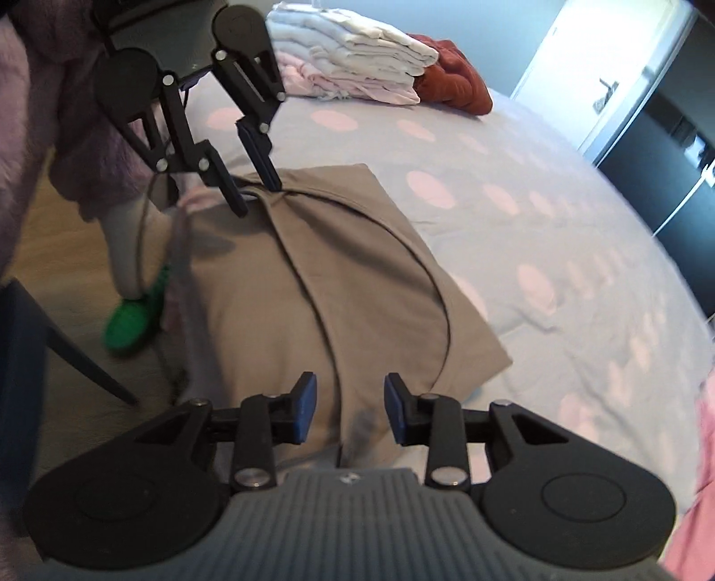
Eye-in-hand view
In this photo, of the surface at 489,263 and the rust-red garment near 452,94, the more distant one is the rust-red garment near 452,94.
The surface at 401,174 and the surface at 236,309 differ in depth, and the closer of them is the surface at 236,309.
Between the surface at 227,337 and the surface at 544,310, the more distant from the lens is the surface at 544,310.
